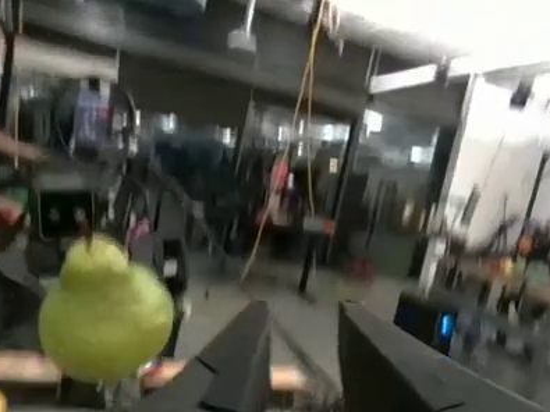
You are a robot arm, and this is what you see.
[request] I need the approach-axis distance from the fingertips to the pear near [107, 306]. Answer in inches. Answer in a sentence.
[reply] To be level with the pear near [107, 306], the gripper must still advance 5.0 in.
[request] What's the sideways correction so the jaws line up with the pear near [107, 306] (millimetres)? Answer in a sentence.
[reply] The off-center distance of the pear near [107, 306] from the gripper centerline is 100 mm to the left.
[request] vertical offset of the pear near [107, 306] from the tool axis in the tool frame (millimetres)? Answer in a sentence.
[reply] The up/down move of the end effector in its own frame that lines it up with the pear near [107, 306] is 64 mm down.
